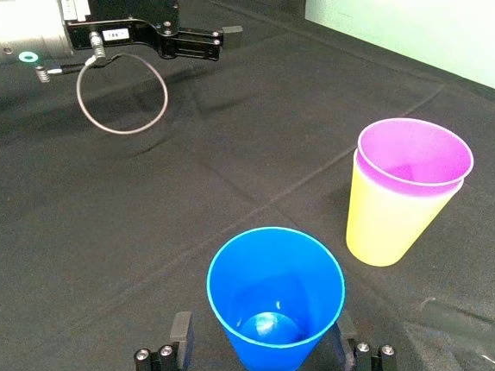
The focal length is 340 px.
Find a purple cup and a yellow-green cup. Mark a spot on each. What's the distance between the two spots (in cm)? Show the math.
Purple cup: pixel (415, 155), depth ≈ 22.8 cm
Yellow-green cup: pixel (387, 229), depth ≈ 21.5 cm
Difference across the image ≈ 5.5 cm
Depth difference = 22.8 - 21.5 = 1.3 cm
Total distance = √(difference across the image² + depth difference²) = √(5.5² + 1.3²) = 5.7 cm
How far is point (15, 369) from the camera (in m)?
0.215
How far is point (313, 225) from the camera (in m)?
0.284
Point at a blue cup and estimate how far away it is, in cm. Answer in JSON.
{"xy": [275, 285], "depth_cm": 20.7}
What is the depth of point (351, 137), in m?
0.362
